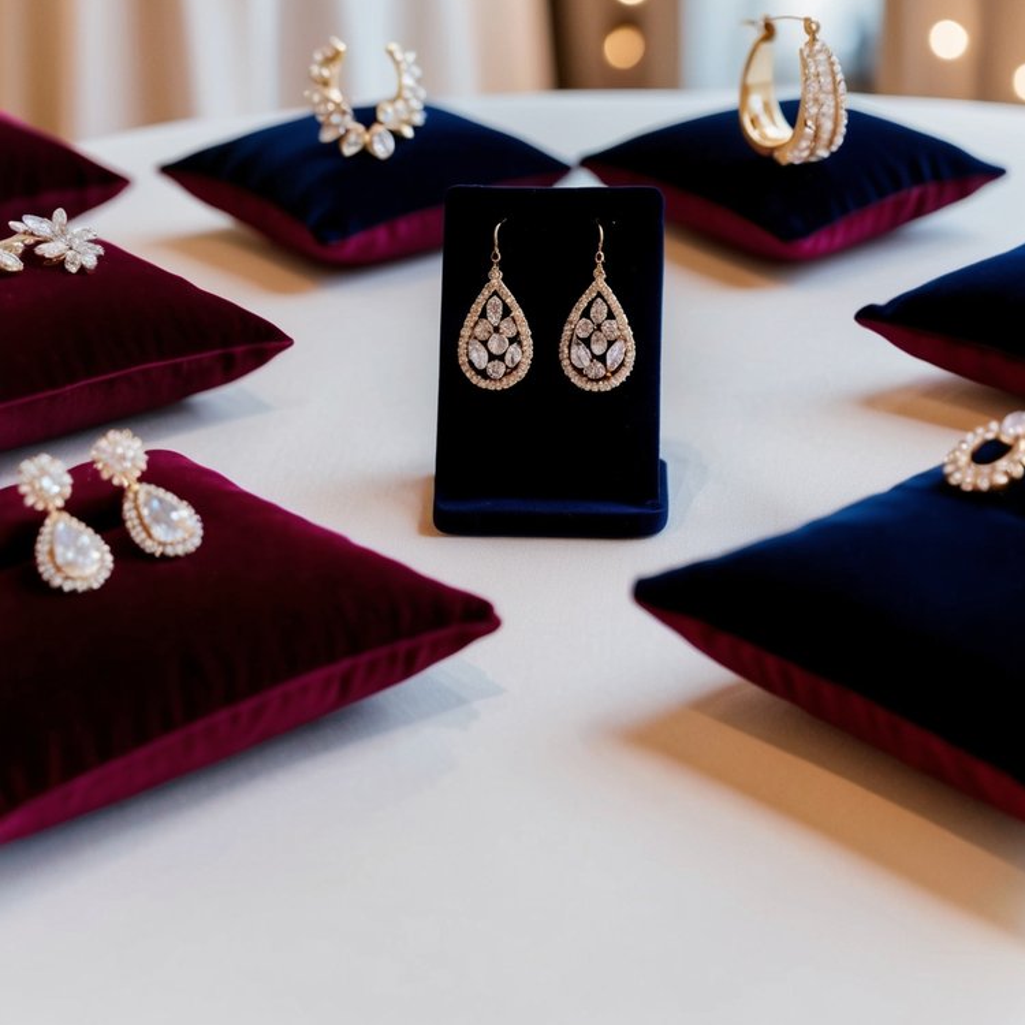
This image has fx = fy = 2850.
> In this picture, how far from the camera is the spot at pixel column 514, row 541? In centimeters, please. No need to be exact.
69 centimetres
> Give me the depth of the black velvet earring display stand near column 544, row 413. In centimeters, please. No need to be exact.
70 centimetres
> Report the depth value at the navy velvet cushion near column 794, row 193. In centimeters, please. No need to be exact.
85 centimetres
> Depth reading at the diamante earring near column 495, row 332? In centimeters, please. No need to be exact.
70 centimetres
